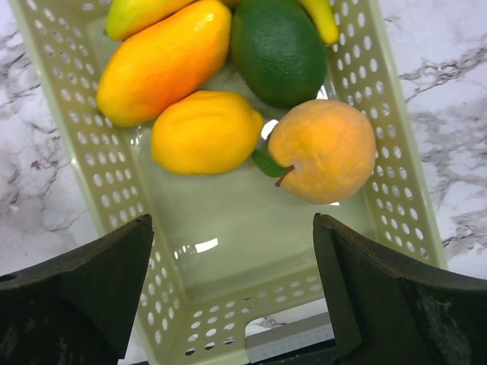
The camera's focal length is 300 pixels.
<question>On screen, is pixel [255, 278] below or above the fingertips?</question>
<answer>Pixel [255, 278] appears below the fingertips in the 2D image.</answer>
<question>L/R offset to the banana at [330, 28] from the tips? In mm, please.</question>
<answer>Compared with the fingertips, the banana at [330, 28] sits off to the side by 66 mm right.</answer>
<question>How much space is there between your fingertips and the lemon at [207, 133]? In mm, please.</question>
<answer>Measured at the fingertips, my distance to the lemon at [207, 133] is 80 mm.</answer>
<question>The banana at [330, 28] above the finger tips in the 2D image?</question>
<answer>Yes.</answer>
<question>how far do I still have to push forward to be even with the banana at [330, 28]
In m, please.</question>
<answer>In the pointing direction, the distance still to close between the jaws and the banana at [330, 28] is 0.137 m.</answer>
